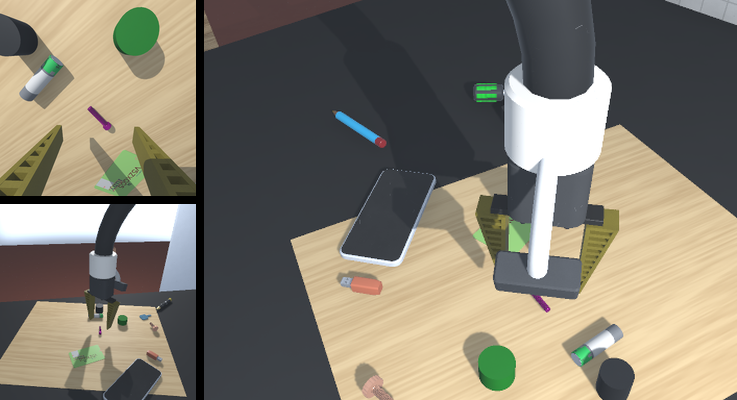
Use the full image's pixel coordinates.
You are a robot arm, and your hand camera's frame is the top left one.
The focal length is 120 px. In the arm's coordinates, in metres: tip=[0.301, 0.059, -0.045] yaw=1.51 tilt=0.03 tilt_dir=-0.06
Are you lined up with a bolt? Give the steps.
Bolt: at (99, 118)
Going straight down, the gripper lands at: (98, 118)
Error right in the image ~ 0.002 m
Error up in the image ~ 0.001 m
Image right, in the arm's axes = (cos(yaw), sin(yaw)) = (cos(1.51), sin(1.51)) = (0.061, 0.998)
Image up, in the arm's axes = (-sin(yaw), cos(yaw)) = (-0.998, 0.061)
Move = error right * image right + error up * image up = 0.002 * (0.061, 0.998) + 0.001 * (-0.998, 0.061) = (-0.001, 0.002) m
New position = tip + move = (0.301, 0.059) + (-0.001, 0.002) = (0.300, 0.061) m
Distance to move = sqrt((-0.001)**2 + 0.002**2) = 0.002 m
Lined up (within 0.02 m)? 0.002 < 0.02, so yes
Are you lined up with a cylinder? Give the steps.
Cylinder: at (136, 31)
Going straight down, the gripper lands at: (98, 118)
Error right in the image ~ 0.027 m
Error up in the image ~ 0.084 m
Image right, in the arm's axes = (cos(yaw), sin(yaw)) = (cos(1.51), sin(1.51)) = (0.061, 0.998)
Image up, in the arm's axes = (-sin(yaw), cos(yaw)) = (-0.998, 0.061)
Move = error right * image right + error up * image up = 0.027 * (0.061, 0.998) + 0.084 * (-0.998, 0.061) = (-0.082, 0.032) m
New position = tip + move = (0.301, 0.059) + (-0.082, 0.032) = (0.219, 0.091) m
Distance to move = sqrt((-0.082)**2 + 0.032**2) = 0.088 m
Lined up (within 0.02 m)? 0.088 >= 0.02, so no
